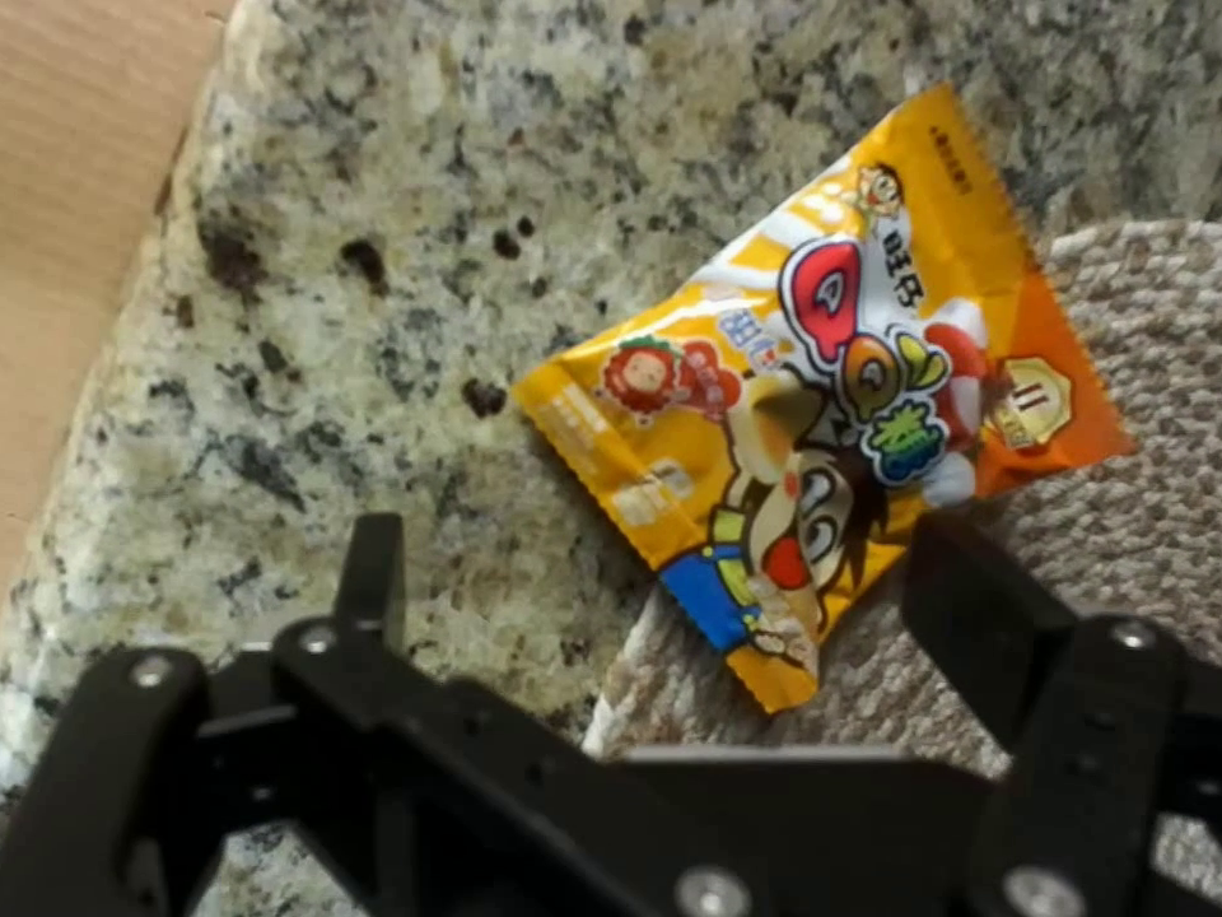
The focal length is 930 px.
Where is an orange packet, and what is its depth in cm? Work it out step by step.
Location: (815, 395)
Endpoints: (639, 557), (1040, 268)
Size in pixels = sqrt((1040 - 639)**2 + (557 - 268)**2) = 494 px
Real size ~ 10.9 cm
Depth = focal length * real size / size in pixels = 930 * 10.9 / 494 = 20.5 cm
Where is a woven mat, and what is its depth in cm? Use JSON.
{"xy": [1197, 420], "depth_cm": 26.1}
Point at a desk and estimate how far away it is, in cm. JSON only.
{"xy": [280, 420], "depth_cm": 17.3}
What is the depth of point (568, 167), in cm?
18.5
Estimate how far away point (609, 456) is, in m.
0.189
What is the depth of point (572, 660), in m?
0.205
